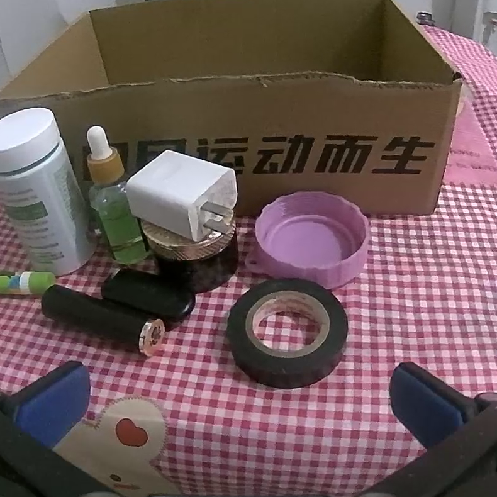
The true width of the tape seen at 307,365 is 0.066 m.
The distance between the lens and the cardboard box seen at 293,89 is 0.264 m.
The distance from the tape seen at 307,365 to the white charger block seen at 167,194 is 0.117 m.
The camera sees the white charger block seen at 167,194 at a depth of 0.252 m.
